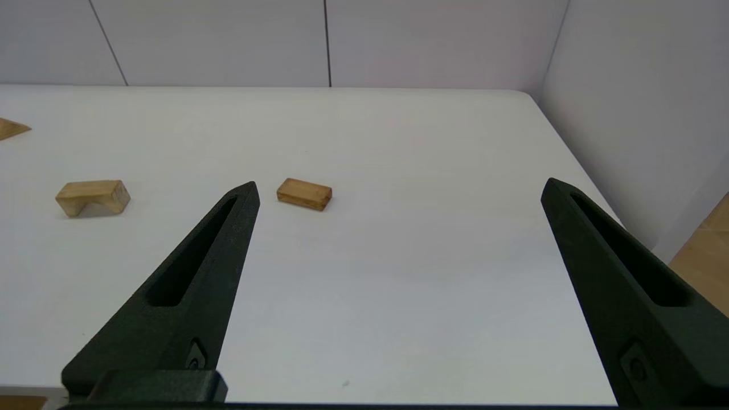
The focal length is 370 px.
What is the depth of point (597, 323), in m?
0.092
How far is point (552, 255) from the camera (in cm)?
35.0
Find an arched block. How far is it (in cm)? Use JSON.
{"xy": [91, 196], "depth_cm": 38.2}
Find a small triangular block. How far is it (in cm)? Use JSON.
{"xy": [11, 128], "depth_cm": 55.1}
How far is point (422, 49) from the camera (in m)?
0.609
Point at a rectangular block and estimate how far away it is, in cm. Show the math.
Location: (304, 193)
Endpoints: (279, 188), (329, 200)
Span in the image = sqrt((329 - 279)**2 + (200 - 188)**2) = 51 px
Physical span ~ 5.9 cm
Distance = focal length * physical span / span in the image = 370 * 5.9 / 51 = 42.8 cm
